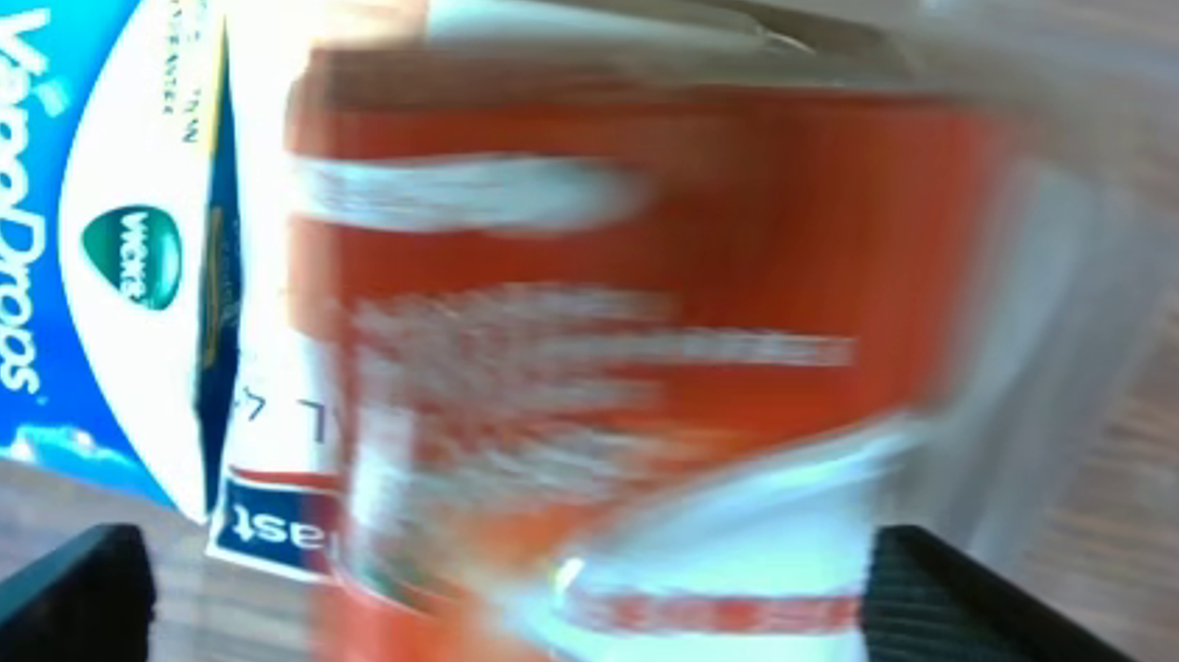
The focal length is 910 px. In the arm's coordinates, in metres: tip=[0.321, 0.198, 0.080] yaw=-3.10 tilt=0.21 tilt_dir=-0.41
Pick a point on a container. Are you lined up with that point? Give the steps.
Container: at (1177, 512)
Where the gripper would land: (585, 271)
Gap right in the picture: about 0.112 m
Gap up in the picture: about -0.039 m
Picture right, in the arm's axes = (cos(yaw), sin(yaw)) = (cos(-3.10), sin(-3.10)) = (-0.999, -0.042)
Picture up, in the arm's axes = (-sin(yaw), cos(yaw)) = (0.042, -0.999)
Move = gap right * picture right + gap up * picture up = 0.112 * (-0.999, -0.042) + (-0.039) * (0.042, -0.999) = (-0.114, 0.034) m
New position = tip + move = (0.321, 0.198) + (-0.114, 0.034) = (0.207, 0.232) m
Distance to move = sqrt((-0.114)^2 + 0.034^2) = 0.119 m
Lined up (within 0.02 m)? 0.119 >= 0.02, so no
